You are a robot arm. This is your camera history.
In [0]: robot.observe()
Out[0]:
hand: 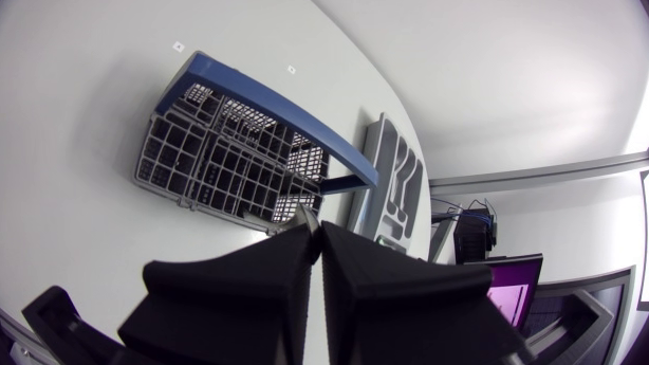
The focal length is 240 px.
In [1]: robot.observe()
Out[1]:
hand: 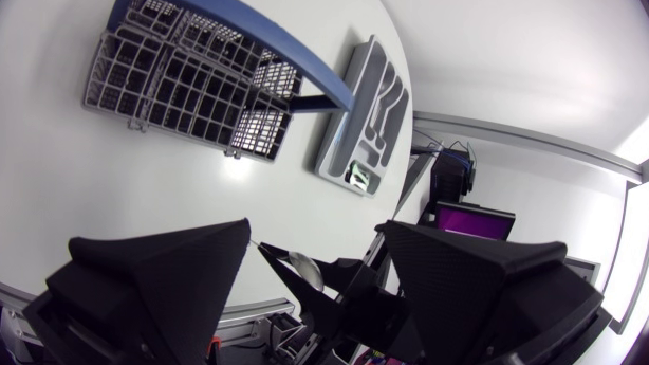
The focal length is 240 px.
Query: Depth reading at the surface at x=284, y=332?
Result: 41.8 centimeters
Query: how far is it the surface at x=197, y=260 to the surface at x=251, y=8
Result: 12.7 centimeters
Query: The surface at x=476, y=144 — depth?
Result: 148.5 centimeters
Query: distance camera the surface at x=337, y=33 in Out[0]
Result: 57.2 centimeters
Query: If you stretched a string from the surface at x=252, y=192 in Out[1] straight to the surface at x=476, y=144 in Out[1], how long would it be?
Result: 166.8 centimeters
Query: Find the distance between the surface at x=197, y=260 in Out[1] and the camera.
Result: 6.8 centimeters
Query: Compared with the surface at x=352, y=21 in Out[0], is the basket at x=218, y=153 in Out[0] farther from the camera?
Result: no
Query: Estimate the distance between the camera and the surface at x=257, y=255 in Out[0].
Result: 6.1 centimeters
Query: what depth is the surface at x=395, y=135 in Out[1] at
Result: 69.3 centimeters
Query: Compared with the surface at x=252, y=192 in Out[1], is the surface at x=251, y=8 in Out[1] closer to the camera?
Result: yes
